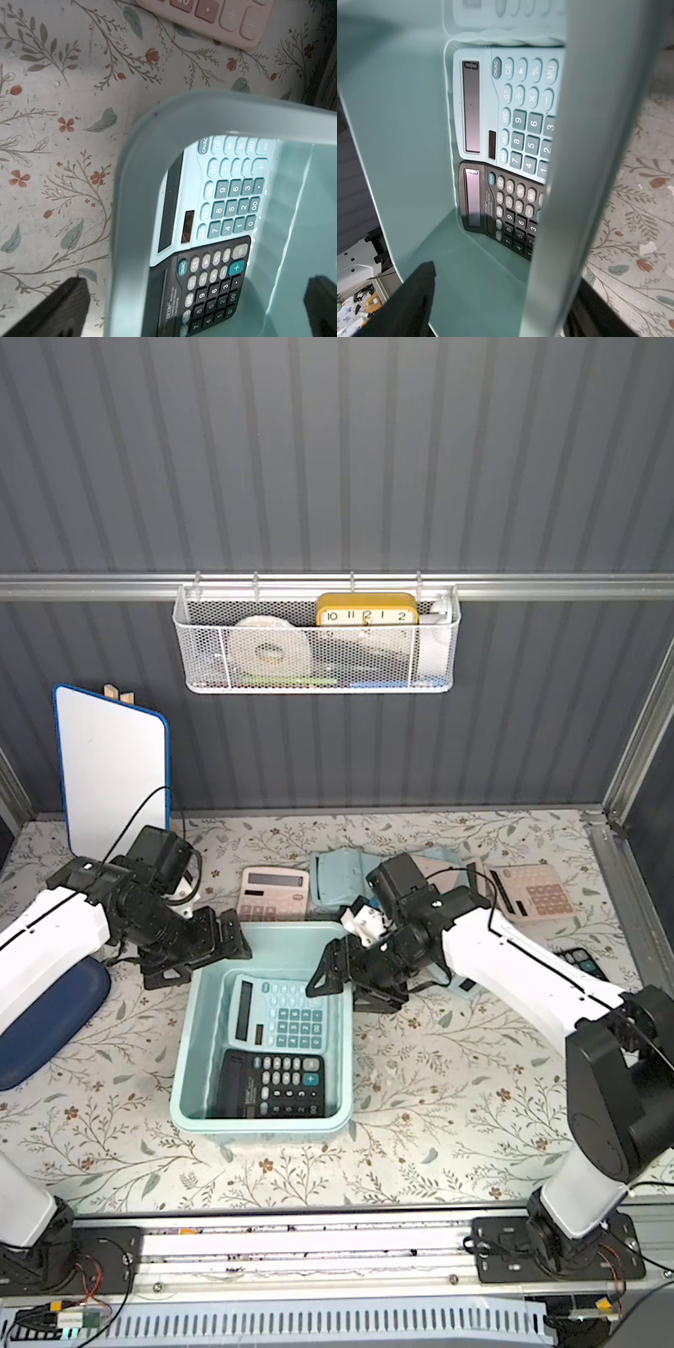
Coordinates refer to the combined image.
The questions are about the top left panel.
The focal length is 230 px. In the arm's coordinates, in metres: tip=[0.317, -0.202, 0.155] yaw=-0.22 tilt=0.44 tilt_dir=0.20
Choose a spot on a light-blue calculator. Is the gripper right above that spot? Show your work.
Light-blue calculator: at (228, 198)
Going straight down, the gripper lands at: (134, 172)
Gap right in the picture ~ 0.088 m
Gap up in the picture ~ -0.032 m
Picture right, in the arm's axes = (cos(yaw), sin(yaw)) = (cos(-0.22), sin(-0.22)) = (0.976, -0.218)
Picture up, in the arm's axes = (-sin(yaw), cos(yaw)) = (0.218, 0.976)
Move = gap right * picture right + gap up * picture up = 0.088 * (0.976, -0.218) + (-0.032) * (0.218, 0.976) = (0.079, -0.050) m
Target = tip + move = (0.317, -0.202) + (0.079, -0.050) = (0.396, -0.252) m
Distance to move = sqrt(0.079**2 + (-0.050)**2) = 0.093 m
Lined up (within 0.02 m)? 0.093 >= 0.02, so no
